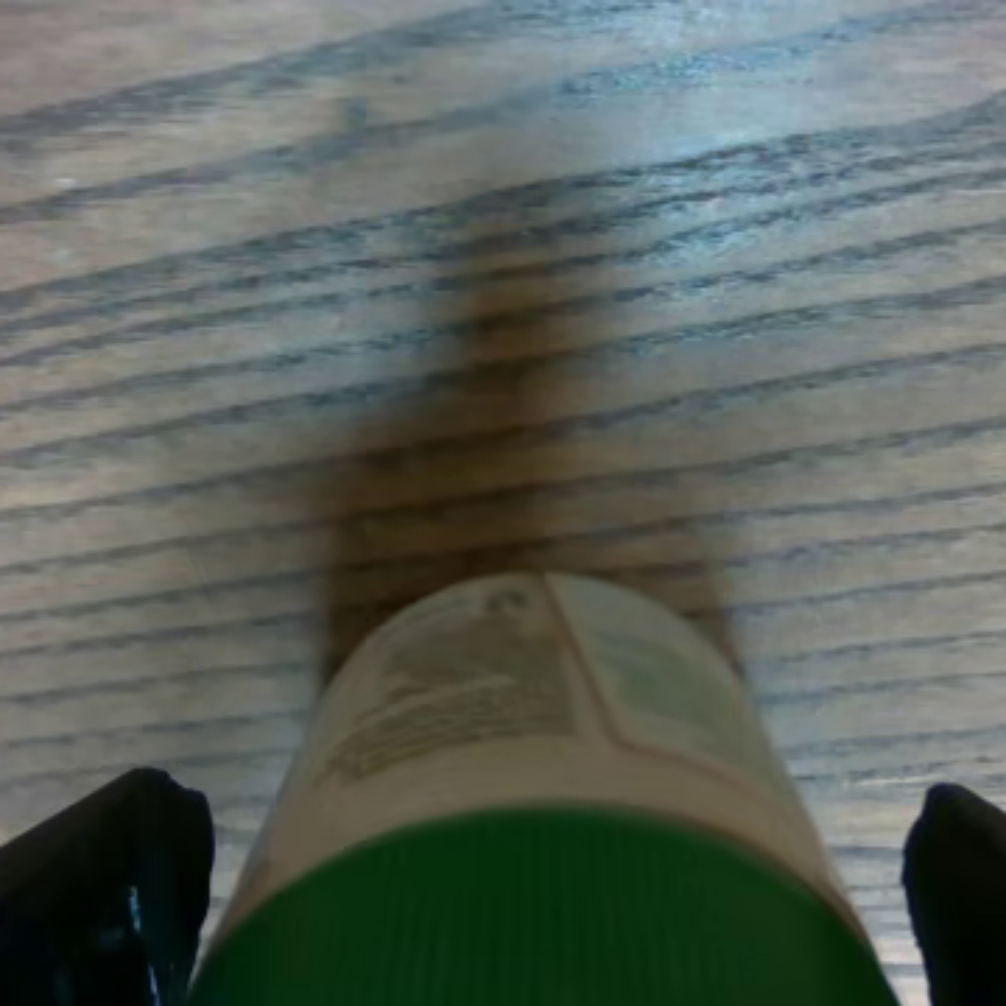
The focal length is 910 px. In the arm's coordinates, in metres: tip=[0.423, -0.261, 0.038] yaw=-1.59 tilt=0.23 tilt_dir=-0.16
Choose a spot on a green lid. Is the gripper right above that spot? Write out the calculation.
Green lid: at (518, 906)
Spot straight below the gripper: (533, 667)
Offset right in the picture ≈ -0.003 m
Offset up in the picture ≈ 0.008 m (measured parallel to the ground, though from here the point appears below the landing spot)
Picture right, in the arm's axes = (cos(yaw), sin(yaw)) = (cos(-1.59), sin(-1.59)) = (-0.019, -1.000)
Picture up, in the arm's axes = (-sin(yaw), cos(yaw)) = (1.000, -0.019)
Move = offset right · picture right + offset up · picture up = -0.003 · (-0.019, -1.000) + 0.008 · (1.000, -0.019) = (0.008, 0.003) m
Goal = tip + move = (0.423, -0.261) + (0.008, 0.003) = (0.431, -0.258) m
Length of the move = √(0.008² + 0.003²) = 0.009 m
Lined up (within 0.02 m)? 0.009 < 0.02, so yes
